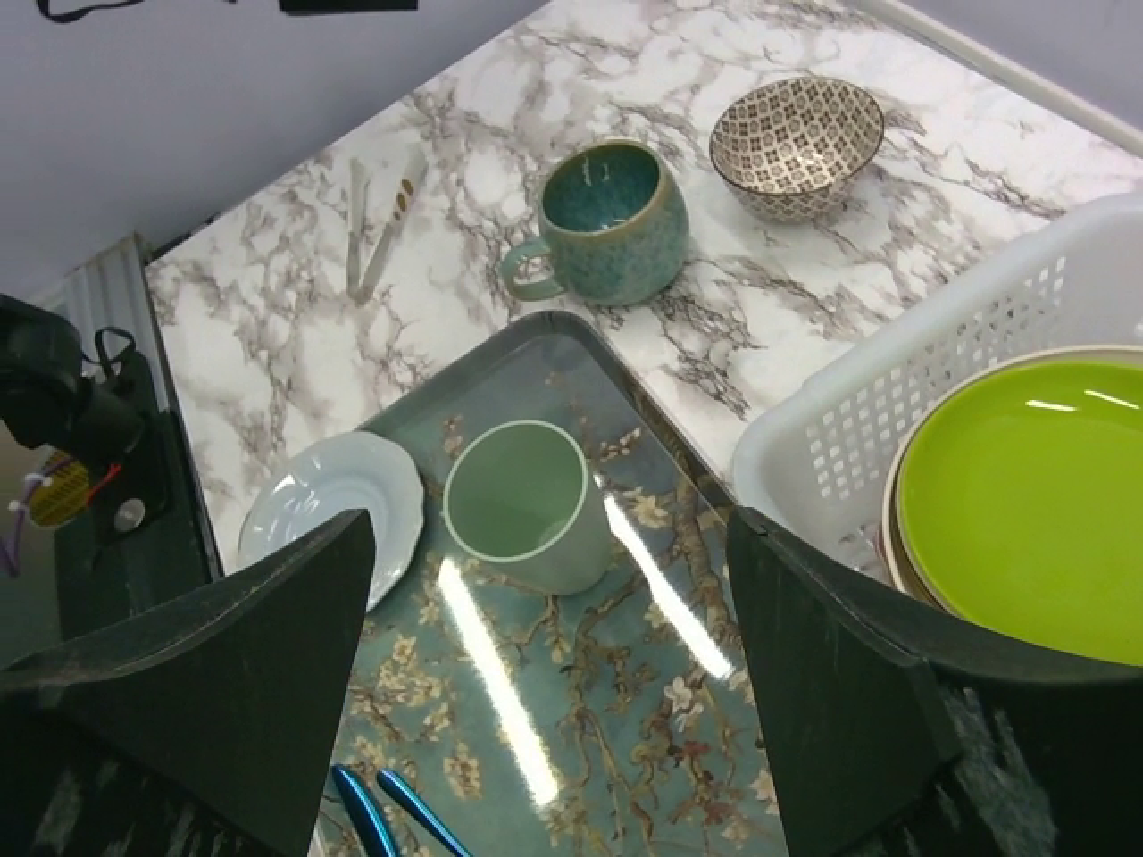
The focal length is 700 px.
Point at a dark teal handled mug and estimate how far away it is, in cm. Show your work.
Pixel: (604, 204)
Edge pixels: (591, 300), (601, 143)
Span in pixels = sqrt((601 - 591)^2 + (300 - 143)^2) = 157 px
Physical span: about 11.4 cm
Distance from the camera = focal length * physical span / span in pixels = 700 * 11.4 / 157 = 50.8 cm
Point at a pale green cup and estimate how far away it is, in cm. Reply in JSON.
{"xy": [525, 513], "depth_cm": 42.7}
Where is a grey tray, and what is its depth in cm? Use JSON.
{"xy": [574, 723], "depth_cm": 39.8}
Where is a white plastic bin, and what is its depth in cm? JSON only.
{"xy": [1065, 284], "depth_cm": 36.4}
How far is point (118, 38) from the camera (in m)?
0.646
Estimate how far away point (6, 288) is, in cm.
75.8
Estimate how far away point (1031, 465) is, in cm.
32.9
